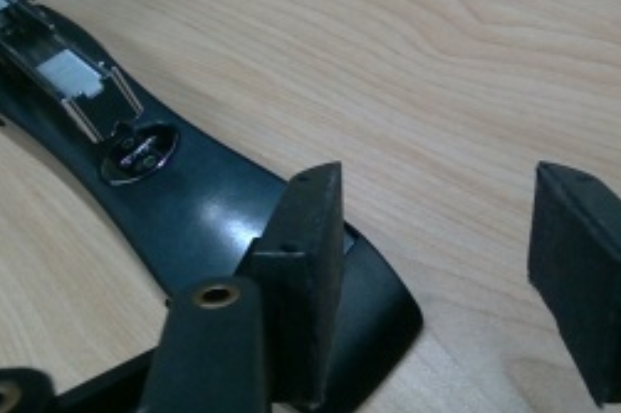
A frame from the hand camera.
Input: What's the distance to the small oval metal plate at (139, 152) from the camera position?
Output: The small oval metal plate at (139, 152) sits about 177 mm away.
